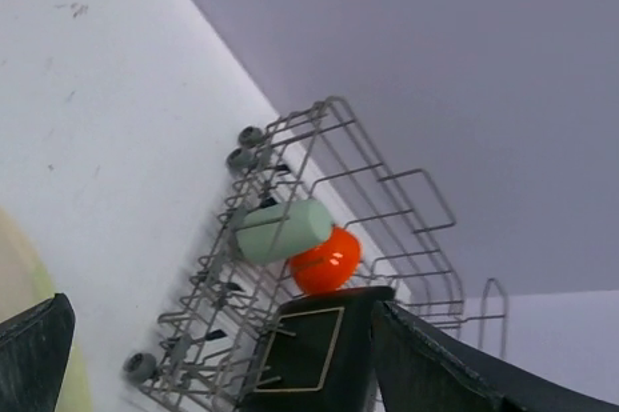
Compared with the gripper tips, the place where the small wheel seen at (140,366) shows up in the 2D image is lower.
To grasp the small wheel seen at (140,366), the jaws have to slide left.
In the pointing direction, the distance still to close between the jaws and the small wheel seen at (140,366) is 17.6 centimeters.
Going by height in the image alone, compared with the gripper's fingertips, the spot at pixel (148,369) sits lower.
